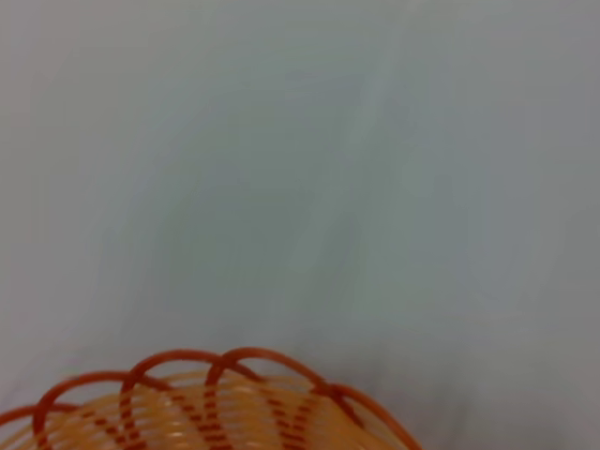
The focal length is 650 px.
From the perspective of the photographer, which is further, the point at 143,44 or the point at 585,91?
the point at 143,44

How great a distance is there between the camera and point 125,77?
349 mm

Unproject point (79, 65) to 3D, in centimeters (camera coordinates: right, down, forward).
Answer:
(-12.3, -8.9, 36.6)

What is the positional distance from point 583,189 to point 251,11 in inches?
7.67

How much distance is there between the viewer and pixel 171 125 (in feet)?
1.054

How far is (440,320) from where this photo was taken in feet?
0.759

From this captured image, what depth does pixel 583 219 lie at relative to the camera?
23.6 centimetres

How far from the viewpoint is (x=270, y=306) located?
254mm

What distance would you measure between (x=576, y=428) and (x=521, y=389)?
0.019 meters

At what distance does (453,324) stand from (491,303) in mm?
15

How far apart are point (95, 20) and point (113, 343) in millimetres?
209

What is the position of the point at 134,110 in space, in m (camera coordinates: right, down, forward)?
(-0.085, -0.059, 0.335)

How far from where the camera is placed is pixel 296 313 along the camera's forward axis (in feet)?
0.816

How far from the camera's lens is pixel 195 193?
0.295 m

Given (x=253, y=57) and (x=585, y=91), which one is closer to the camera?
(x=585, y=91)

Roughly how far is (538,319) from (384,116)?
0.363 ft

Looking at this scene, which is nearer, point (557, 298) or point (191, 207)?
point (557, 298)

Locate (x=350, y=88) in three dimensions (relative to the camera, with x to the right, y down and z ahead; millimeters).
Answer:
(23, -63, 299)

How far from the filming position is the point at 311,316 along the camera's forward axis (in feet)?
0.807

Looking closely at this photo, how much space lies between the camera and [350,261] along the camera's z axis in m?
0.253

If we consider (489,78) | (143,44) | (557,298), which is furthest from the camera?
(143,44)

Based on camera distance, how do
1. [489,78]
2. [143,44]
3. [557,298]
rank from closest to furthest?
[557,298] < [489,78] < [143,44]

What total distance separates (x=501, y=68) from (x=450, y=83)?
0.022 m
